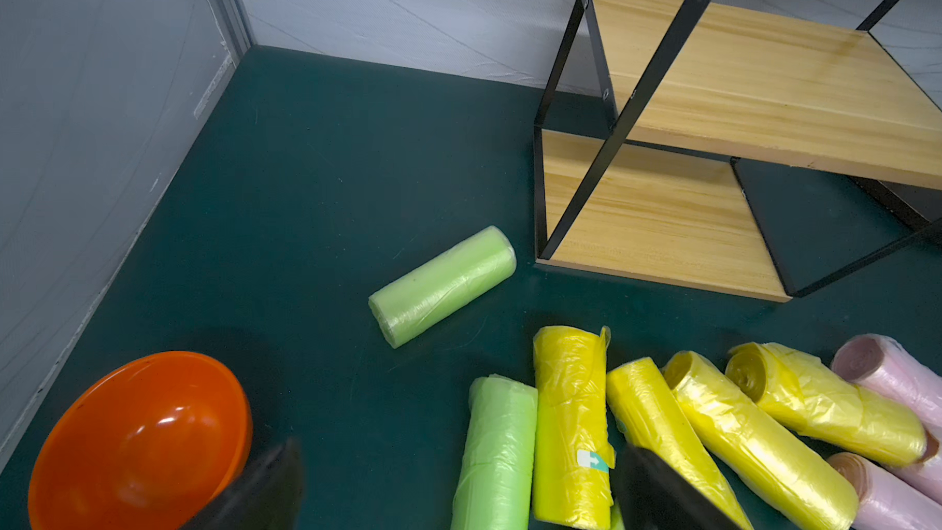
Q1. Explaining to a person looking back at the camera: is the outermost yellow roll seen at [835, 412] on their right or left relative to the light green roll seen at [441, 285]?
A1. Left

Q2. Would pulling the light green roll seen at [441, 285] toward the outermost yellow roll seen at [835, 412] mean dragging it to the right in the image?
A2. Yes

